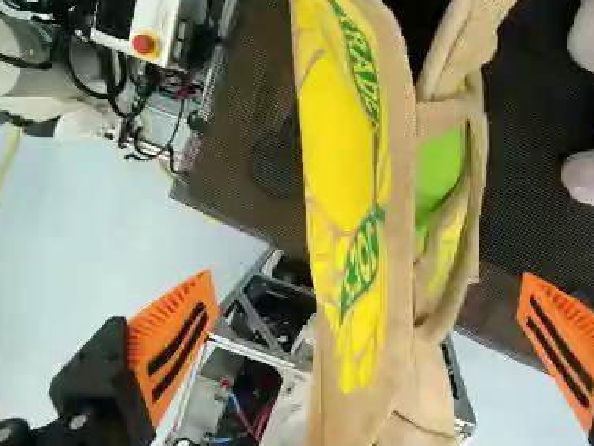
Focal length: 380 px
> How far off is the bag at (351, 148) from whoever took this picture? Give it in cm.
34.4 centimeters
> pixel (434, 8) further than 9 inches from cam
Yes
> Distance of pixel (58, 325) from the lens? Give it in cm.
156.1 centimeters
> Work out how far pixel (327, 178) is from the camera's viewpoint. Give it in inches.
15.9 inches
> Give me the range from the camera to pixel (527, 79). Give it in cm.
40.8 centimeters
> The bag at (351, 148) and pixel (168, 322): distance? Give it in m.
0.239 meters
